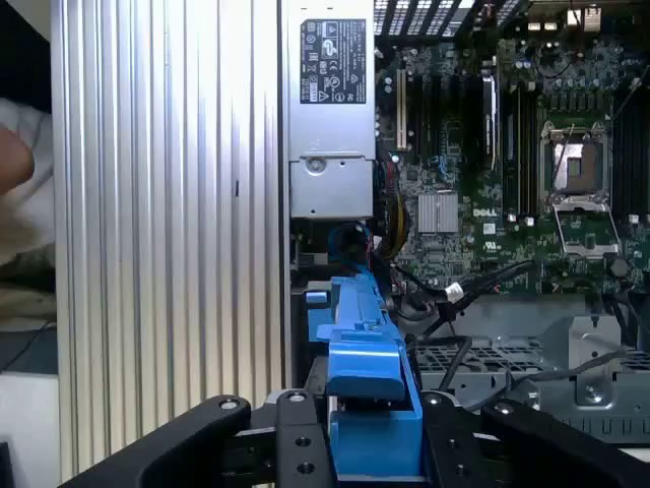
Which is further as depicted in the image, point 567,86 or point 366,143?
point 567,86

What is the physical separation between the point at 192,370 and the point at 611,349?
443 mm

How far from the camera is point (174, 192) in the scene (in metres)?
0.473

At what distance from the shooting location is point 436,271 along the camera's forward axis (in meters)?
0.452

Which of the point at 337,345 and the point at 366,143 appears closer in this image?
the point at 337,345

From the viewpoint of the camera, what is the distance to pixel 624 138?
1.444 ft

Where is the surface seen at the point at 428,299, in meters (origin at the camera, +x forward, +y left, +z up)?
(0.450, -0.115, -0.057)

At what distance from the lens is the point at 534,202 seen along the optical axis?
441 mm

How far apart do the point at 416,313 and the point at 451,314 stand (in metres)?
0.041

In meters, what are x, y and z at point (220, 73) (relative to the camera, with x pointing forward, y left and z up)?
(0.468, 0.123, 0.204)

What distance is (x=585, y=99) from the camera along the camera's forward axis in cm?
43.9

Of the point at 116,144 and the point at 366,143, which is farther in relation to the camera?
the point at 116,144

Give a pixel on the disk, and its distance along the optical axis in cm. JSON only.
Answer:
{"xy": [365, 376], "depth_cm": 10.5}

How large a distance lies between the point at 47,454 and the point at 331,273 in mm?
597

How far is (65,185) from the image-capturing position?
474 millimetres

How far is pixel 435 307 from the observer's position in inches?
17.66

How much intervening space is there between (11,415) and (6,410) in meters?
0.011

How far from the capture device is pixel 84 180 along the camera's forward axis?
0.474 m
